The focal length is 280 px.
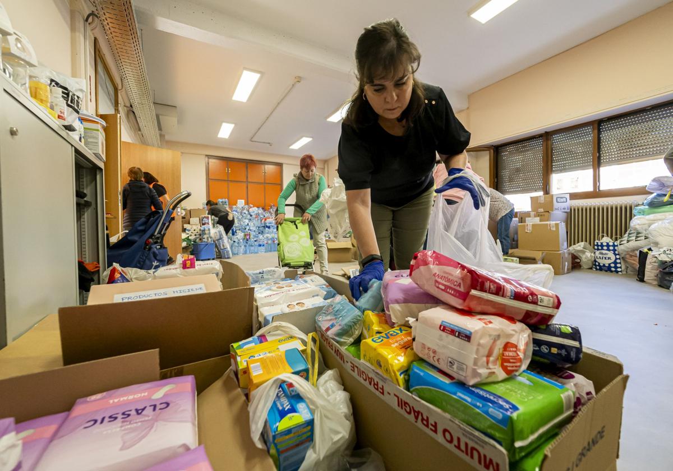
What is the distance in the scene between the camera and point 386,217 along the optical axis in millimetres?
1334

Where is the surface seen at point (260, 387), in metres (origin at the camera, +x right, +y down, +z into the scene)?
(-0.15, 0.30, 0.54)

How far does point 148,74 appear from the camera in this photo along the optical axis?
4.11m

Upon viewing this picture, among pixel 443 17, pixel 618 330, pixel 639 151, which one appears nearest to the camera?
pixel 618 330

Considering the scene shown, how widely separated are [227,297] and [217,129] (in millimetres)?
6877

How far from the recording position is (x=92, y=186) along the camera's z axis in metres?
1.74

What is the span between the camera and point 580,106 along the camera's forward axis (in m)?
3.80

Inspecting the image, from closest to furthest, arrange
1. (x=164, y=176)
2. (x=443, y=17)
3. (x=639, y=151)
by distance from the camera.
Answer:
(x=443, y=17)
(x=639, y=151)
(x=164, y=176)

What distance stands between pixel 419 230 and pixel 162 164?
490 cm

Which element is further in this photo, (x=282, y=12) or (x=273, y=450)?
(x=282, y=12)

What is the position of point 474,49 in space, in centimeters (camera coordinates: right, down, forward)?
(186, -251, 370)

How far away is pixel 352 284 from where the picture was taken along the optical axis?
93cm

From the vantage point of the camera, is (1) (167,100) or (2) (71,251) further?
(1) (167,100)

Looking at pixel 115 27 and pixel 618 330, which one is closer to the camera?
pixel 618 330

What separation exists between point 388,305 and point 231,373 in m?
0.44

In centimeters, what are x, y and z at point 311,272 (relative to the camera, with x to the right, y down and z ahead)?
(-14, 21, 156)

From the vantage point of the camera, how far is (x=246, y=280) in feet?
3.24

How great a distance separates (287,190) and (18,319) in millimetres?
2243

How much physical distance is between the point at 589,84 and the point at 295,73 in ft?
13.3

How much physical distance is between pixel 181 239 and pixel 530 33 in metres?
6.05

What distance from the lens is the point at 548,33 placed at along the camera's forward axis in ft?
11.3

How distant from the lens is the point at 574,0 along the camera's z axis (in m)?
2.91

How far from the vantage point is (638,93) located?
334 cm
